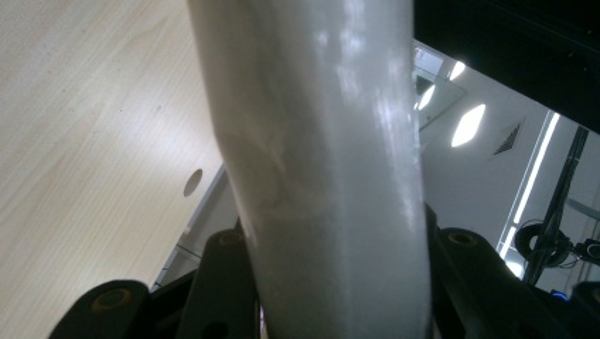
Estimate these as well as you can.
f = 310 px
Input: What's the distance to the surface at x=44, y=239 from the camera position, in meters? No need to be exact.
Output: 0.24 m
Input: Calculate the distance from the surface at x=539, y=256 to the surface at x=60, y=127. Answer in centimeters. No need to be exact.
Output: 128 cm
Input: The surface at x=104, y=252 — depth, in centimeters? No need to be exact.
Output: 33 cm
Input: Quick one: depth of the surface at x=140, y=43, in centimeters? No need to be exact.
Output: 23 cm
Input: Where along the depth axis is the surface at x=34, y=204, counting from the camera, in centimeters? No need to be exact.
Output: 21 cm
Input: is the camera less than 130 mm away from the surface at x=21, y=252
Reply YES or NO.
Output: NO
